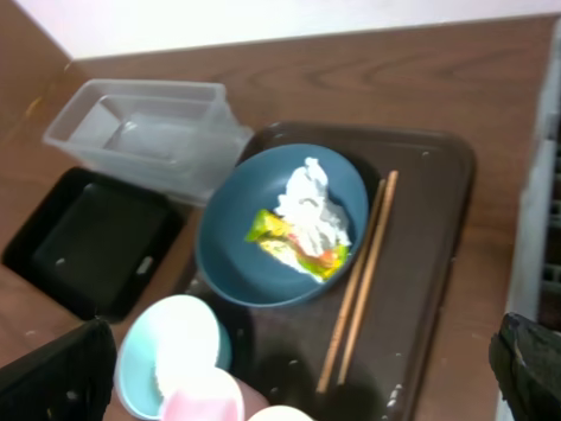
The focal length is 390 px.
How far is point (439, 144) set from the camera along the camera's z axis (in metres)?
0.441

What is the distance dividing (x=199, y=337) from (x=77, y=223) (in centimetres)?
34.7

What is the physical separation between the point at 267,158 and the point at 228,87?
0.255 m

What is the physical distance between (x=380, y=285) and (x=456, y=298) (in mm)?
72

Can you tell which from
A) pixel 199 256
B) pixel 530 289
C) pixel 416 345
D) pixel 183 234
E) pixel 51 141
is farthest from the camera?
pixel 51 141

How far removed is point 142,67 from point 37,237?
41.3cm

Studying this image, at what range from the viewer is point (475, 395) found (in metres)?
0.311

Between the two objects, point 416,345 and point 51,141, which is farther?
point 51,141

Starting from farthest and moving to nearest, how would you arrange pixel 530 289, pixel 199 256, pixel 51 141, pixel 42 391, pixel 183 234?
1. pixel 51 141
2. pixel 183 234
3. pixel 199 256
4. pixel 530 289
5. pixel 42 391

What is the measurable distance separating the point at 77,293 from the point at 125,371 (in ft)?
0.634

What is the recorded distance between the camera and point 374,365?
1.154 ft

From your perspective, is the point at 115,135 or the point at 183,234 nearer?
the point at 183,234

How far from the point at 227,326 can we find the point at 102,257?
24.8 cm

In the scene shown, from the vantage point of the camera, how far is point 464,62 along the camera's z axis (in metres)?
0.496

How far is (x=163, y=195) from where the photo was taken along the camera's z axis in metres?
0.524

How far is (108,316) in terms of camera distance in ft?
1.555

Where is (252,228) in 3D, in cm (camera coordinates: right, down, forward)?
(-3.4, 2.2, 47.9)

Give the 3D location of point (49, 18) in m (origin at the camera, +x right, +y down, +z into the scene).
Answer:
(-0.523, -0.436, 0.888)

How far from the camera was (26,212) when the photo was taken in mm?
711

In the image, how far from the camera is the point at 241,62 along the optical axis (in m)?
0.694

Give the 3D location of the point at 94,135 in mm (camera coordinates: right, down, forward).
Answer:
(-321, -129, 677)

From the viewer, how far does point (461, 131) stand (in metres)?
0.444

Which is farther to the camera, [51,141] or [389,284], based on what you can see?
[51,141]
